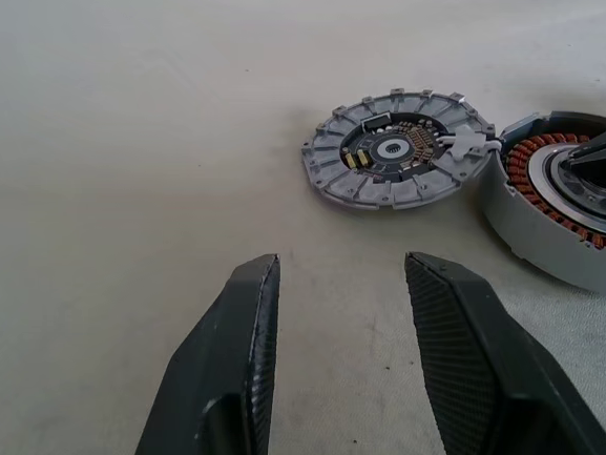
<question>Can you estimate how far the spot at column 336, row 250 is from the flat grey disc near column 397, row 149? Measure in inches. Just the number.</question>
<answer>2.4</answer>
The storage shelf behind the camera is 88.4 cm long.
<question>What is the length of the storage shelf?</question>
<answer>The storage shelf is 88.4 cm long.</answer>
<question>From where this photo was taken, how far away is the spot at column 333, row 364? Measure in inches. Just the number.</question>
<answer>5.5</answer>
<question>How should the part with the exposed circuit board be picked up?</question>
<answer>Gently, by its outer rim</answer>
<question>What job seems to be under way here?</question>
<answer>Taking apart or assembling a motor</answer>
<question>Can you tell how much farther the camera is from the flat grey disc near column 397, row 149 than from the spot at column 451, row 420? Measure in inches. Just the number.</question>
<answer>4.7</answer>
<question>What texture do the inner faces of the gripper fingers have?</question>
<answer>They are covered in fine parallel ridges.</answer>
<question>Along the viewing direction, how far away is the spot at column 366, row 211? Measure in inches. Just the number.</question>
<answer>7.4</answer>
